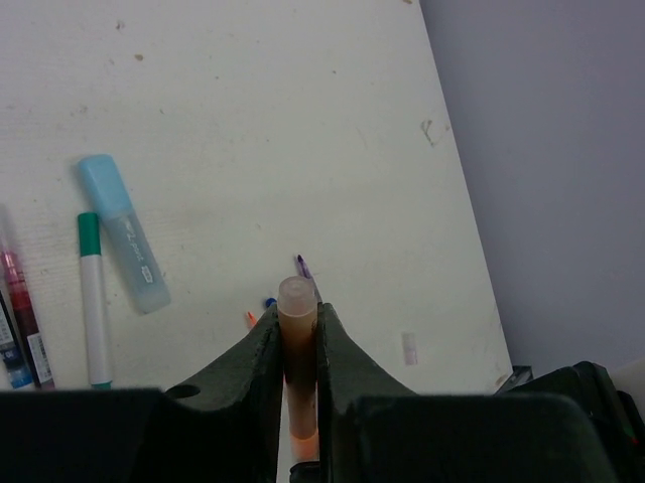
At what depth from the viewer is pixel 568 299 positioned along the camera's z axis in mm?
660

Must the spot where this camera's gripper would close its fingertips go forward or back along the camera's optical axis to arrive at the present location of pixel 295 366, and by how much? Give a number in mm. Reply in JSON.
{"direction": "back", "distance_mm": 22}

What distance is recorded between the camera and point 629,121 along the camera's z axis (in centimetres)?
57.0

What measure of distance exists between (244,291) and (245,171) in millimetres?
115

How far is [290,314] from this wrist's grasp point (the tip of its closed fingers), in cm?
3.6

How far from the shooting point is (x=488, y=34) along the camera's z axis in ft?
2.239

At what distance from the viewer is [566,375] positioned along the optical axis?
148 millimetres

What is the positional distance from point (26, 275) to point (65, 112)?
0.119 meters

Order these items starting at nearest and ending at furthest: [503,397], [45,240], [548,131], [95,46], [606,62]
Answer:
[503,397]
[45,240]
[95,46]
[606,62]
[548,131]

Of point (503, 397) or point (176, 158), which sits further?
point (176, 158)

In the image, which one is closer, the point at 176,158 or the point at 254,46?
the point at 176,158

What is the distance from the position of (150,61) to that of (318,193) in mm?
203

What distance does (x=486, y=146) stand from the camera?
0.713 meters

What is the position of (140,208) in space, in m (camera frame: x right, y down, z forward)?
(-0.146, -0.028, 0.303)

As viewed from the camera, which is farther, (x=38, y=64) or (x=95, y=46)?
(x=95, y=46)

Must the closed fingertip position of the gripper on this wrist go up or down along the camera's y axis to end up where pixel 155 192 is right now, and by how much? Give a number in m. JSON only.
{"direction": "up", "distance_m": 0.066}

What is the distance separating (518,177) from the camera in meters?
0.685

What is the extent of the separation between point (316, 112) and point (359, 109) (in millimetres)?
82

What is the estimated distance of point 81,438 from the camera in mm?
31

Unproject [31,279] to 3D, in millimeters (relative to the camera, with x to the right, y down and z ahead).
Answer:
(-190, 22, 248)

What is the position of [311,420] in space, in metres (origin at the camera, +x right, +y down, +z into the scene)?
(-0.006, 0.066, 0.147)

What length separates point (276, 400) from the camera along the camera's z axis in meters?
0.104

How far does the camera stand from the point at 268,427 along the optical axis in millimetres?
90

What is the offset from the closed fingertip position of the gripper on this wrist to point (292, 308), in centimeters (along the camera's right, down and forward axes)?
(-0.2, -0.6, -3.6)

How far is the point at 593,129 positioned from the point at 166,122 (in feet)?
2.014

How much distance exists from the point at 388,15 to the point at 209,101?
1.303 feet

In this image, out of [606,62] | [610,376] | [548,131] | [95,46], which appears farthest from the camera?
[548,131]
